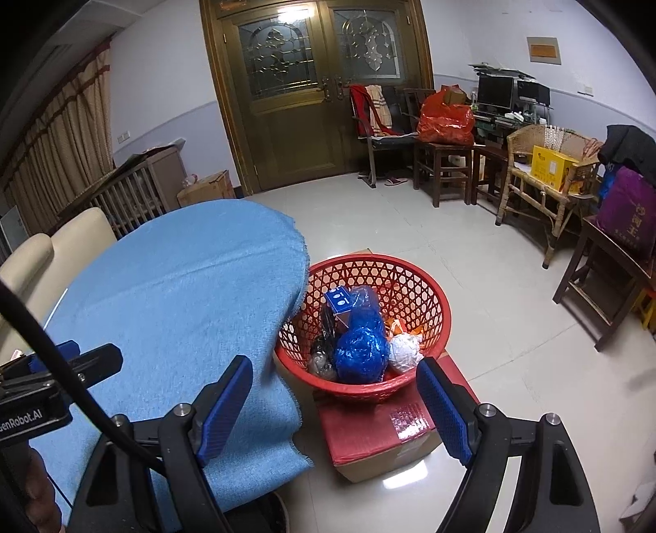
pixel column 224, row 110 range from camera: 1.84 meters
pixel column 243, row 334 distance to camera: 0.26 meters
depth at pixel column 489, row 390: 0.70 meters
